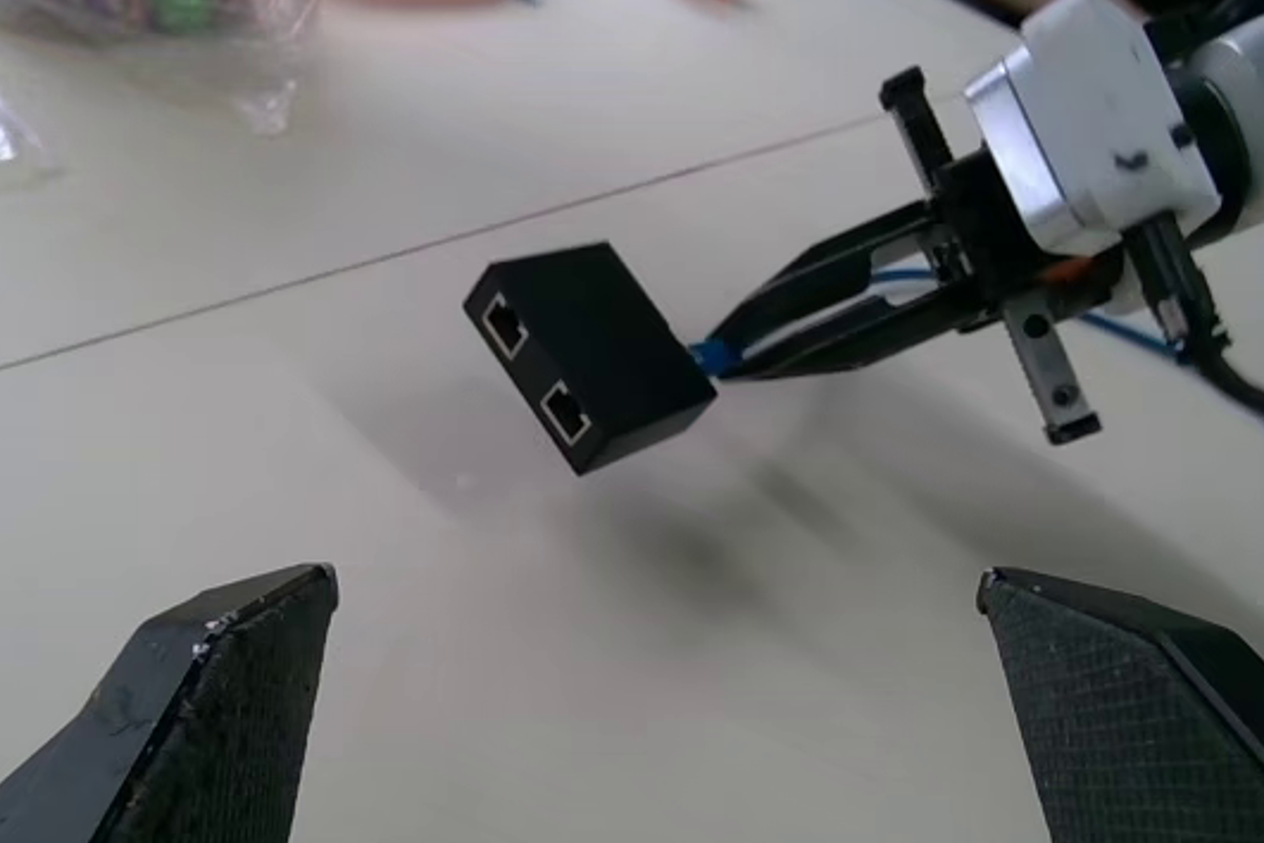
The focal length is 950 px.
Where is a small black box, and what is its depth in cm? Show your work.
Pixel: (589, 351)
Edge pixels: (526, 258), (653, 443)
Apparent span = sqrt((653 - 526)^2 + (443 - 258)^2) = 224 px
True span ≈ 5.5 cm
Depth = focal length * true span / apparent span = 950 * 5.5 / 224 = 23.3 cm
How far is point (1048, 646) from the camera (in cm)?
8.7
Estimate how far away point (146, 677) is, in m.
0.069
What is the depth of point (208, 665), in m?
0.071
